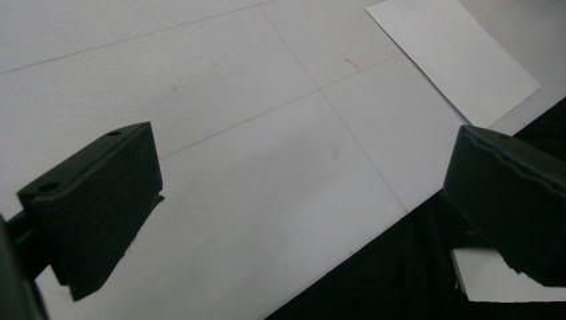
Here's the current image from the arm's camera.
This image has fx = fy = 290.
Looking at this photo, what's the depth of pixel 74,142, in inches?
Its depth is about 6.5 in.

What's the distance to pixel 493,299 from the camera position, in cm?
That's 20.3 cm.

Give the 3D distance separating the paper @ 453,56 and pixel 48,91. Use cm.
Approximately 31.2 cm.

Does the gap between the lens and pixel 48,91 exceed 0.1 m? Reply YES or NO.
YES

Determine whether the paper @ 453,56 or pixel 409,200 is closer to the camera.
Pretty sure it's pixel 409,200.

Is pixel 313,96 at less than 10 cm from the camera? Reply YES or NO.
NO

